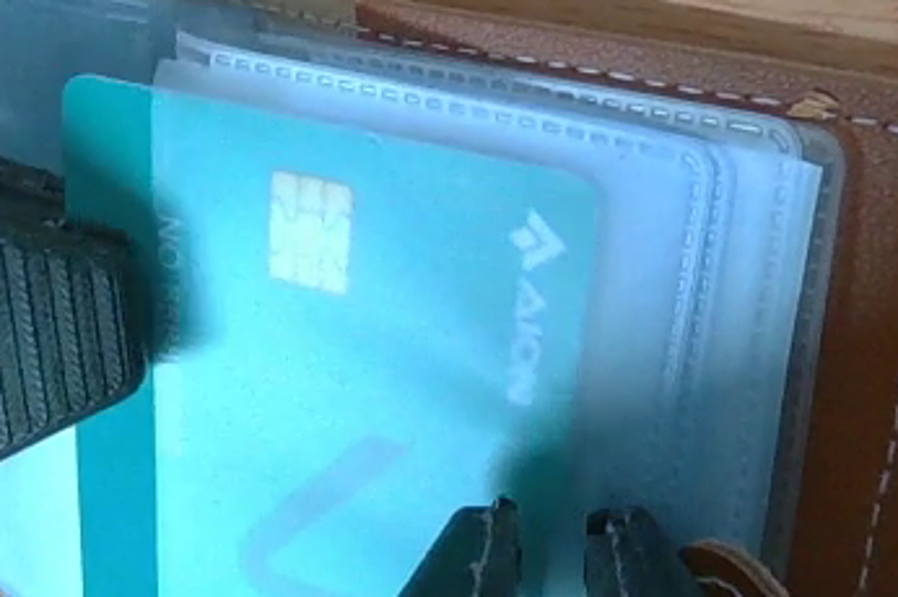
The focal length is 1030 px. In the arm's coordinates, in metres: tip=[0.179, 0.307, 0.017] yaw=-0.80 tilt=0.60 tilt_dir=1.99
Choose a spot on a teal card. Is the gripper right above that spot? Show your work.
Teal card: pixel (372, 297)
Where the gripper would land: (552, 562)
Gap right in the image ≈ -0.015 m
Gap up in the image ≈ 0.025 m
Image right, in the arm's axes = (cos(yaw), sin(yaw)) = (cos(-0.80), sin(-0.80)) = (0.697, -0.717)
Image up, in the arm's axes = (-sin(yaw), cos(yaw)) = (0.717, 0.697)
Move = gap right · image right + gap up · image up = -0.015 · (0.697, -0.717) + 0.025 · (0.717, 0.697) = (0.007, 0.028) m
Target = tip + move = (0.179, 0.307) + (0.007, 0.028) = (0.186, 0.335) m
Distance to move = √(0.007² + 0.028²) = 0.029 m
Lined up (within 0.02 m)? 0.029 ≥ 0.02, so no
